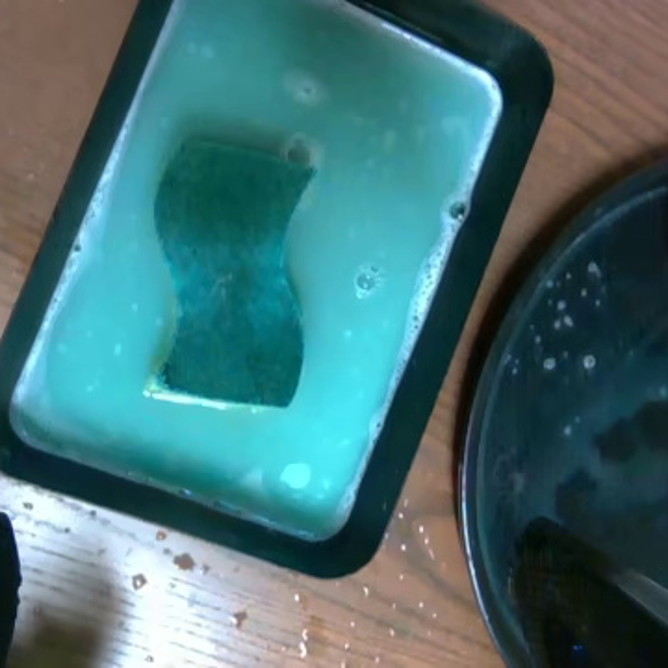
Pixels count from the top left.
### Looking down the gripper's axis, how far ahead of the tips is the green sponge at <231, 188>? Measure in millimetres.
Roughly 218 millimetres.

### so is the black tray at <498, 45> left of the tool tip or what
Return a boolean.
False

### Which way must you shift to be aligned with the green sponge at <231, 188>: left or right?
Left.

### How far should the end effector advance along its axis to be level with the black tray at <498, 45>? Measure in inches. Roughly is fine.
Roughly 10 inches.

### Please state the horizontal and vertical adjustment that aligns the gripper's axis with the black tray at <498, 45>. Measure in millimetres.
Right 114 millimetres / up 70 millimetres.

